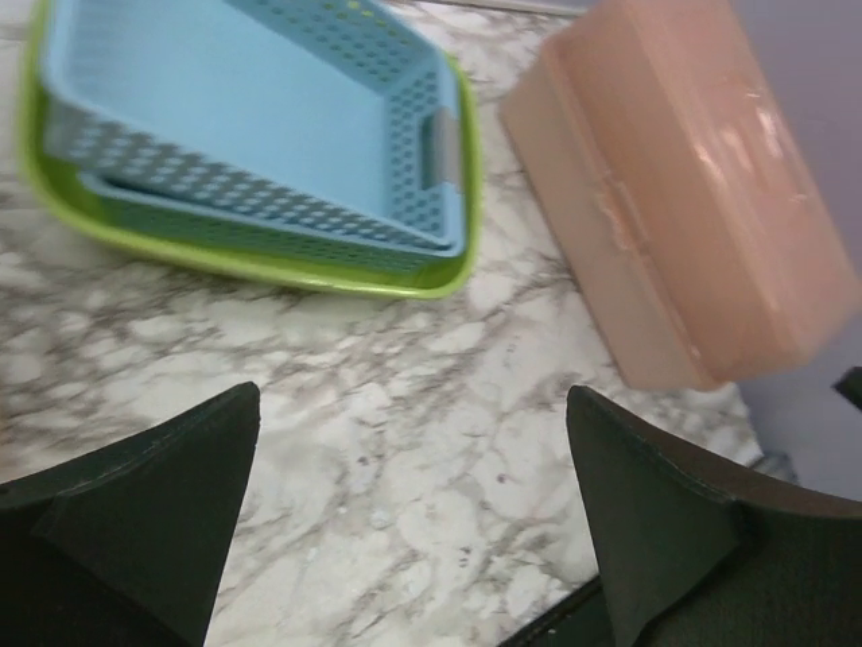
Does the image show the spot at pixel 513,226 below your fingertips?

No.

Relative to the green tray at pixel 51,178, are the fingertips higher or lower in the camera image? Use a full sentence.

The fingertips are lower in the camera image.

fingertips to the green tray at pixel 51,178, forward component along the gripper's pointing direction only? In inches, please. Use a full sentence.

Looking down the gripper's axis, the fingertips are behind the green tray at pixel 51,178 by 8.5in.

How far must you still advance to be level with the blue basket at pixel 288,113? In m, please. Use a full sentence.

For the fingertips to be even with the blue basket at pixel 288,113, the arm must advance 0.362m.

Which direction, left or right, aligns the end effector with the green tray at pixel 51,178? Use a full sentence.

Aligning the TCP with the green tray at pixel 51,178 requires a shift to the left.

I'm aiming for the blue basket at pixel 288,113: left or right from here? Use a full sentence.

To center on the blue basket at pixel 288,113, the arm must translate left.

